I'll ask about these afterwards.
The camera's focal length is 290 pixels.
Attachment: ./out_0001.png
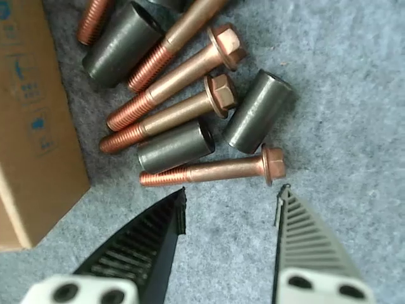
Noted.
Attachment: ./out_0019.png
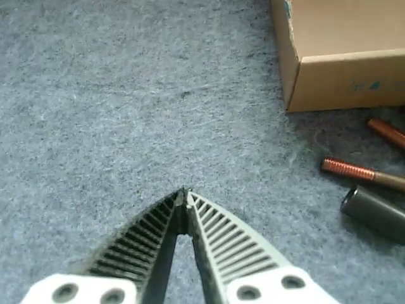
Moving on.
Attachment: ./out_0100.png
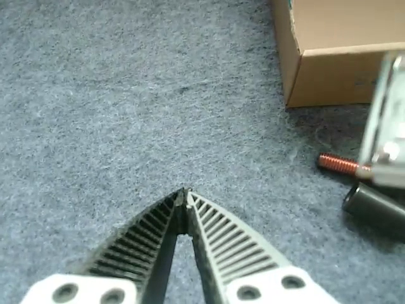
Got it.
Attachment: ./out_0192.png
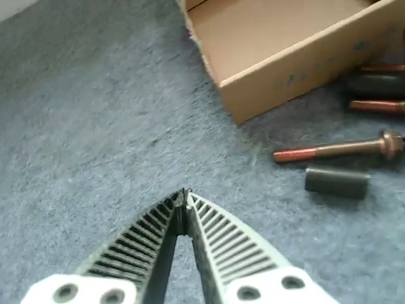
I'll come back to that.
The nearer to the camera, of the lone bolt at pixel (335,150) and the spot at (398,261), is the spot at (398,261).
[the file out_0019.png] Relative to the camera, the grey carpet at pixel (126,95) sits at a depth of 22.0 cm.
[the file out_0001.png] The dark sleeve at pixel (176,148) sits 13.2 cm from the camera.
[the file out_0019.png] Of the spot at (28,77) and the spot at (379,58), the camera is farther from the spot at (28,77).
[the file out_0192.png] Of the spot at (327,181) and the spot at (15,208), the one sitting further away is the spot at (15,208).
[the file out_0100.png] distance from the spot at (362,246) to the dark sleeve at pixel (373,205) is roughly 2.4 cm
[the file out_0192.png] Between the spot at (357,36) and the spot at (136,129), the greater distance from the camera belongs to the spot at (136,129).
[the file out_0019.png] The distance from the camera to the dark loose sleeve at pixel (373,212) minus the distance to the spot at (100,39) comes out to -9.9 cm.
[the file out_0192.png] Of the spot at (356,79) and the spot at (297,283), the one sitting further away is the spot at (356,79).
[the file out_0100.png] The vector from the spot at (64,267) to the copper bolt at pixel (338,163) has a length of 17.3 cm.
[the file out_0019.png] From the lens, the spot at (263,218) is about 16.9 cm away.
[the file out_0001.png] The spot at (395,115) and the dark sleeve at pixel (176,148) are 9.9 cm apart.
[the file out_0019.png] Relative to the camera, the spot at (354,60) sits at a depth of 14.3 cm.
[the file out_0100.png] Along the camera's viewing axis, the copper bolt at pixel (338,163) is 16.4 cm out.
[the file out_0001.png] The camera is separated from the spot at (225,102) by 12.0 cm.
